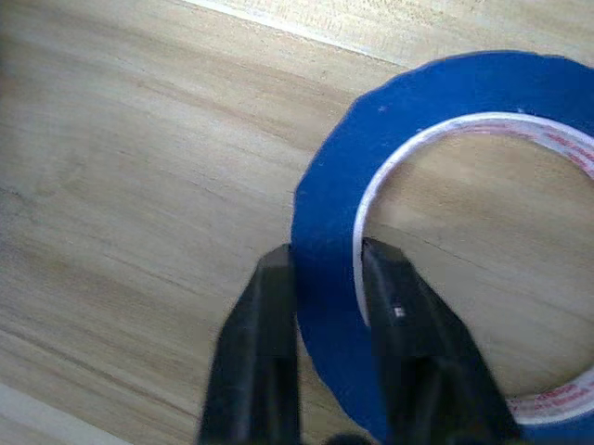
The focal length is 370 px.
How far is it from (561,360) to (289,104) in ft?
0.37

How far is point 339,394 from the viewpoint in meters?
0.10

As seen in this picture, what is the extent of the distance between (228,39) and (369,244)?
82 mm

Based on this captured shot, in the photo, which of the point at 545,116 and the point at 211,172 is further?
the point at 211,172

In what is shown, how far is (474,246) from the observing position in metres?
0.11

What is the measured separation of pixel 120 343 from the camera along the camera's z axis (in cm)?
12.5

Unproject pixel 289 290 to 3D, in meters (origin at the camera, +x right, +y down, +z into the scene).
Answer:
(-0.001, 0.015, 0.079)

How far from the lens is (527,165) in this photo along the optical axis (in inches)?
4.25

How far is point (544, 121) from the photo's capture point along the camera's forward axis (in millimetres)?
95

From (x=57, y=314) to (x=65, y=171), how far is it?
0.166 feet

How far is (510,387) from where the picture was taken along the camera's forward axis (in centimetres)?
10.6

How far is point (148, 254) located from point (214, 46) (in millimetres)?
73

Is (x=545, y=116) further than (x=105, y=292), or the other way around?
(x=105, y=292)

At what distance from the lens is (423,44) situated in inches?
4.46

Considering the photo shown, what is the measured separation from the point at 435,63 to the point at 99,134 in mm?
110

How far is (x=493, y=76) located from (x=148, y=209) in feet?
0.36

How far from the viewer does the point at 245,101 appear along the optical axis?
12.0 cm

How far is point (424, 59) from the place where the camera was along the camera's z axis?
0.11m

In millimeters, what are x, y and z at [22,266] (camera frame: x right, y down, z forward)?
(-96, 16, 129)

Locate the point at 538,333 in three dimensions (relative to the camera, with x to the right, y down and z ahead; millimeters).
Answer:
(72, 32, 106)
